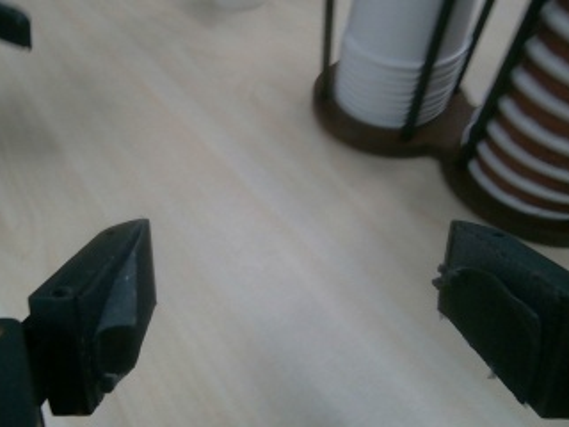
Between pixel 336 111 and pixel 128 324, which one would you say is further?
pixel 336 111

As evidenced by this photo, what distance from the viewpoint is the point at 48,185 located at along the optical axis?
23.9cm

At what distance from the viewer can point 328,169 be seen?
0.248m

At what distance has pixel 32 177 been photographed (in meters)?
0.244

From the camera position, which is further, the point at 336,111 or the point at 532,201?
the point at 336,111

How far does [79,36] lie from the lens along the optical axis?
356 mm

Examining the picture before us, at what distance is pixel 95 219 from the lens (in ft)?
0.732

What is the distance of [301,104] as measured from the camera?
29.0cm

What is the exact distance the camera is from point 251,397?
0.164 m

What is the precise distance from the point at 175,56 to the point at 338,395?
0.299 metres

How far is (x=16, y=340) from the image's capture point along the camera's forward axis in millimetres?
57

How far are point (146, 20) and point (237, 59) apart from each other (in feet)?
0.402

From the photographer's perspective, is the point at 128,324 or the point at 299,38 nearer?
the point at 128,324

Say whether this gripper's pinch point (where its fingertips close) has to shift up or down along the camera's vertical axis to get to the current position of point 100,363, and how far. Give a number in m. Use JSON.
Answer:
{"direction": "down", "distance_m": 0.020}

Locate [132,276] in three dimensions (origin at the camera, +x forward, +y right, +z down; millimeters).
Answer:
(78, -32, 13)

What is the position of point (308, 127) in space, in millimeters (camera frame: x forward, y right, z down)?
(274, 16, -61)

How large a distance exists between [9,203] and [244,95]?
0.584 feet

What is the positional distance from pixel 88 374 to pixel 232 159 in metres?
0.200

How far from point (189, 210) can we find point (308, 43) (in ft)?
0.673

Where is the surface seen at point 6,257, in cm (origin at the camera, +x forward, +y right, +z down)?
(20.6, -15.6, 2.4)

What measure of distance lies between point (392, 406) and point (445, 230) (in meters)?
0.101

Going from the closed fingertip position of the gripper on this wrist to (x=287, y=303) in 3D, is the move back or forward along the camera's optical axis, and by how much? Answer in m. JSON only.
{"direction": "forward", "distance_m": 0.079}

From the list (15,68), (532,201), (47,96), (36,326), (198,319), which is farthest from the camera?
(15,68)

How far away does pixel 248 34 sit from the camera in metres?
0.356

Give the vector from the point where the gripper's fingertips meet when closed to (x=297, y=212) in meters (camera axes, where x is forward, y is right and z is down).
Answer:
(0.114, 0.006, -0.007)

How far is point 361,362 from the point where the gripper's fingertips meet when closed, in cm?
9.1

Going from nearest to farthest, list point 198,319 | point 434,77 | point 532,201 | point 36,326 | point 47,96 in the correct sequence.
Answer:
point 36,326, point 198,319, point 532,201, point 434,77, point 47,96
